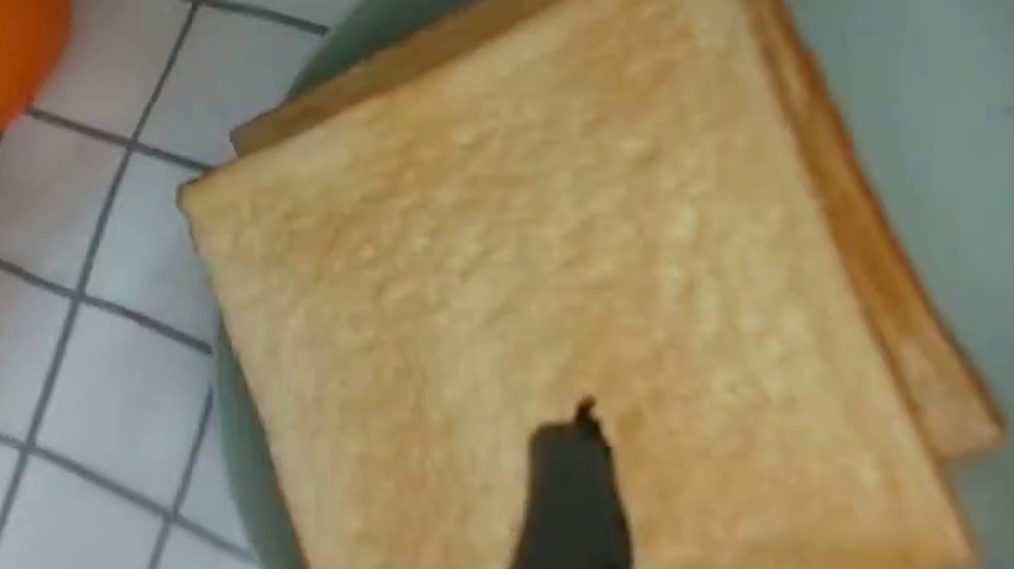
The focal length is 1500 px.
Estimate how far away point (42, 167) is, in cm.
37.9
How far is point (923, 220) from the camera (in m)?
0.261
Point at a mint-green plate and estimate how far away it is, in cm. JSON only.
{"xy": [1001, 153], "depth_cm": 25.4}
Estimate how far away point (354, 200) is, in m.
0.266
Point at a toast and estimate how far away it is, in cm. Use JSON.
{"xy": [530, 239], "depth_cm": 25.1}
